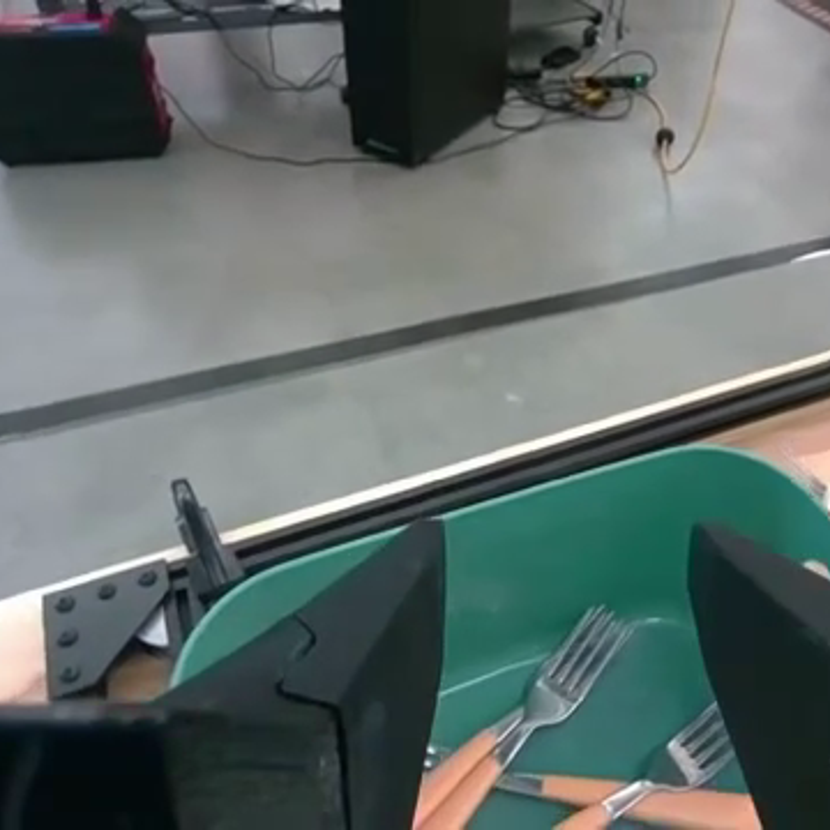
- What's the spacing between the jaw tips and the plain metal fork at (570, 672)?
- Approximately 0.299 m
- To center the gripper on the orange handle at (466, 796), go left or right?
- Left
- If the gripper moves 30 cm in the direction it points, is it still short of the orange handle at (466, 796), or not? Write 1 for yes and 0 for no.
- 0
